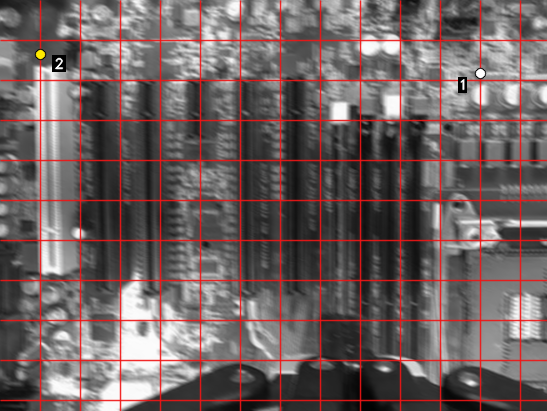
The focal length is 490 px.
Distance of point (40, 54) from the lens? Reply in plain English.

Estimated at 21.4cm.

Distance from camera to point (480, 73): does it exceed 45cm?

No.

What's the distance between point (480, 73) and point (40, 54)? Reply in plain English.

~18.6cm

